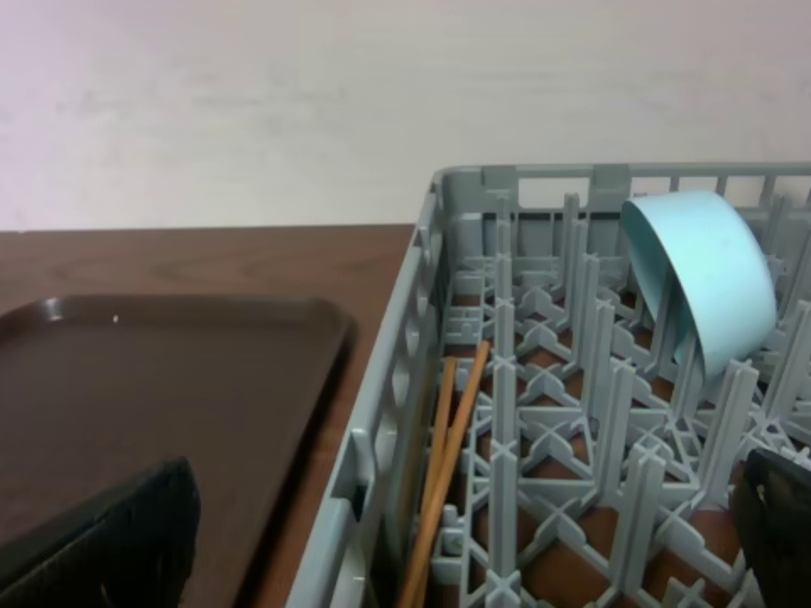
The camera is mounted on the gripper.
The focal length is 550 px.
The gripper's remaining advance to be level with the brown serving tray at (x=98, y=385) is 0.254 meters.
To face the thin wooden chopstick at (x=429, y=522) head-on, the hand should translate 0.013 meters to the left and 0.128 meters down.
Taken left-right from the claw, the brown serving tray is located 0.256 meters to the left.
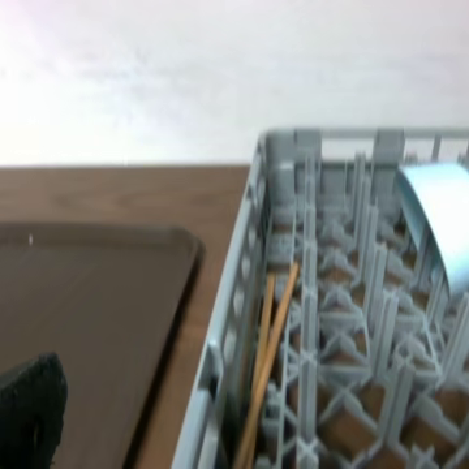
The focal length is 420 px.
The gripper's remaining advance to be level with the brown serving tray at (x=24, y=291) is 0.288 meters.
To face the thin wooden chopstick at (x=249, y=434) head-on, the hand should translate 0.010 meters to the left and 0.159 meters down.
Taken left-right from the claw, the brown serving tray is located 0.245 meters to the left.
